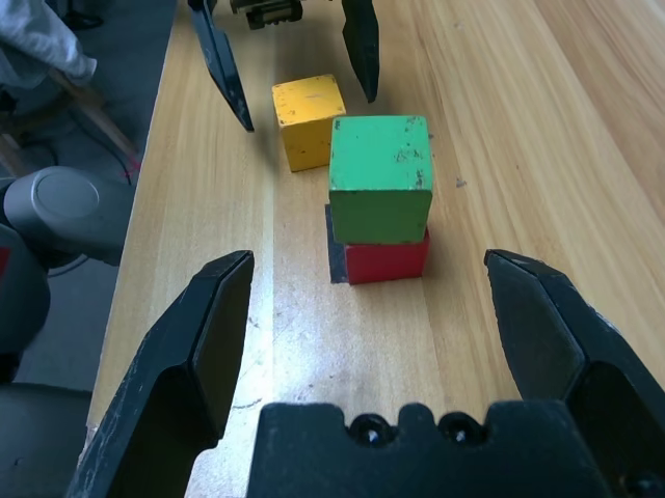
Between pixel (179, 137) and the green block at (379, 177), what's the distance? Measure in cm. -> 18.4 cm
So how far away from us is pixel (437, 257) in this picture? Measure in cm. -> 22.2 cm
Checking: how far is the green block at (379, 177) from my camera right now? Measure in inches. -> 6.1 in
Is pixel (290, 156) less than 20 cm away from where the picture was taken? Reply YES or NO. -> NO
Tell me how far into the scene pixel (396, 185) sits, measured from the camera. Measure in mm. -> 154 mm
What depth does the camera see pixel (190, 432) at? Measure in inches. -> 3.3 in
